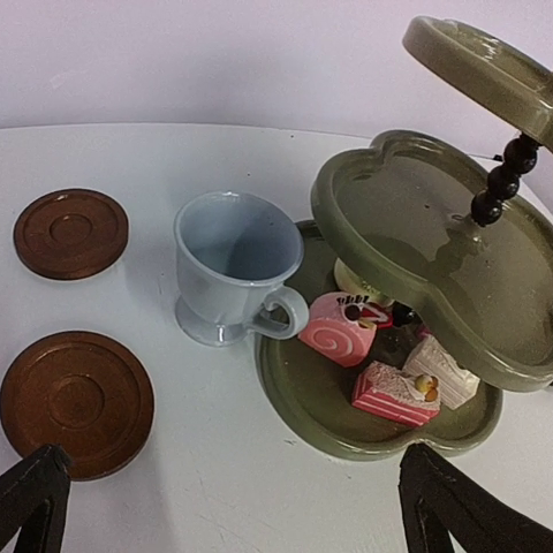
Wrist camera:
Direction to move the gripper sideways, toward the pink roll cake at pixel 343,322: right.
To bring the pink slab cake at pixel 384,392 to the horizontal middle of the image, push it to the left.
